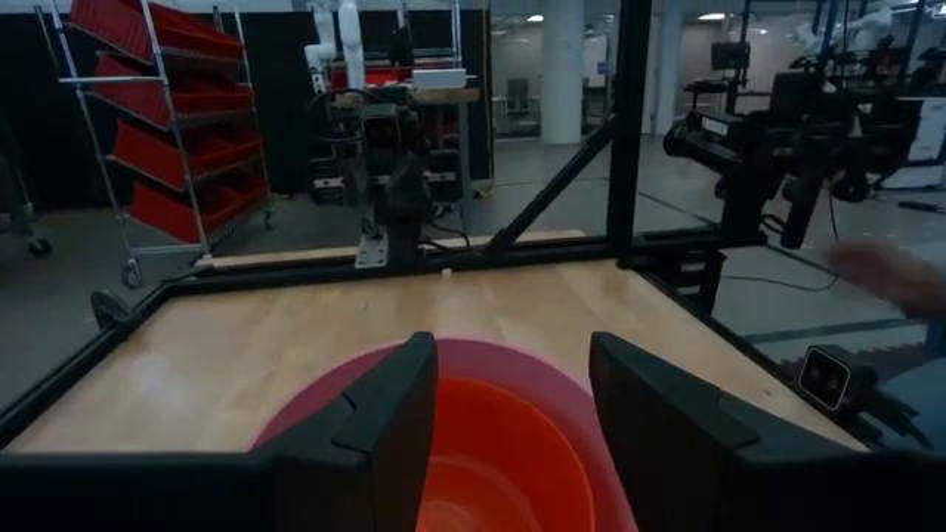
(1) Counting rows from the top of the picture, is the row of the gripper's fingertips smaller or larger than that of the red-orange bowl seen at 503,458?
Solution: smaller
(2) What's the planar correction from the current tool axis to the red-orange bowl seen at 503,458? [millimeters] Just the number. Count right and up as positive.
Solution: [4, -123]
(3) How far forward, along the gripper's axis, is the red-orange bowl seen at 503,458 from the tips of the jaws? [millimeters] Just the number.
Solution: 105
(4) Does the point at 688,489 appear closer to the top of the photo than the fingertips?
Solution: no
